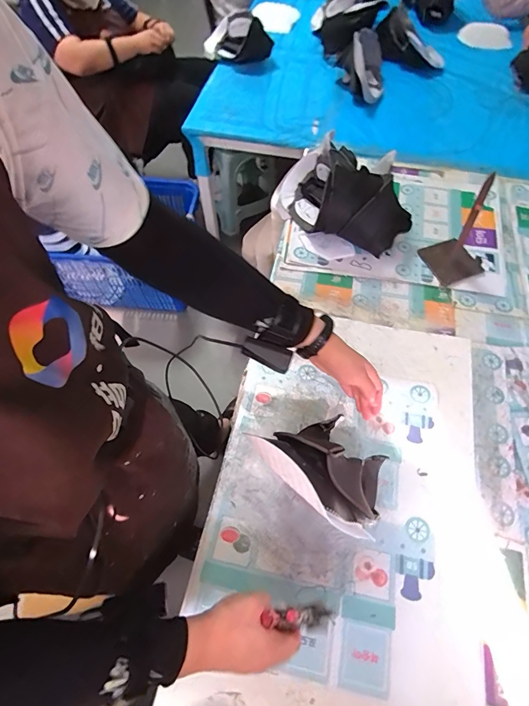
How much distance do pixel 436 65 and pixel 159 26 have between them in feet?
3.54

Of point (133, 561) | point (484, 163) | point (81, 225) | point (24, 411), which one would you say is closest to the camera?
point (24, 411)

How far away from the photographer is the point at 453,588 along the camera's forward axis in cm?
59.2

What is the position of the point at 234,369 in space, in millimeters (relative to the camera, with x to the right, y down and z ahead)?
(-122, 72, 1555)

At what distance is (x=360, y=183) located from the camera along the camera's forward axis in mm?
923

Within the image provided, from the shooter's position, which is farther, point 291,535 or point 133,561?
point 291,535

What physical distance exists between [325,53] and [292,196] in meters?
0.82

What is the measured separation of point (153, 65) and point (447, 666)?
2.15m

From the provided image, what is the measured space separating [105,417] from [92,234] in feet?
0.59

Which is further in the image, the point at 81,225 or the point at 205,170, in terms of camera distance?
the point at 205,170

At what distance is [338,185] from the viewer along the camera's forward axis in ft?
3.07

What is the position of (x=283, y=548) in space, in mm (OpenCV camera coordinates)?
(33, 326, 622)

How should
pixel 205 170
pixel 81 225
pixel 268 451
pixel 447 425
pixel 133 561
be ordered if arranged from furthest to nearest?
pixel 205 170, pixel 447 425, pixel 133 561, pixel 268 451, pixel 81 225

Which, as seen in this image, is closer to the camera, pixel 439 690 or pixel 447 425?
pixel 439 690

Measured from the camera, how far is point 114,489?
1.390 feet

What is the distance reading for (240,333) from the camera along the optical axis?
1688mm

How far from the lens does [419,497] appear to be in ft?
2.18

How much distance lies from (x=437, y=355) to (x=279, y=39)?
1.51 metres

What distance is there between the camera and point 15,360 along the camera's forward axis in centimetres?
28.3

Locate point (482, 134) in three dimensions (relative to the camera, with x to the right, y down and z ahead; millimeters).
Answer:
(703, -702, 1234)

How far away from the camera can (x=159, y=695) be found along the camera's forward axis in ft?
1.69

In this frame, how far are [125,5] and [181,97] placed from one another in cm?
44.3

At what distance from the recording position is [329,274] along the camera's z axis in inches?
36.96
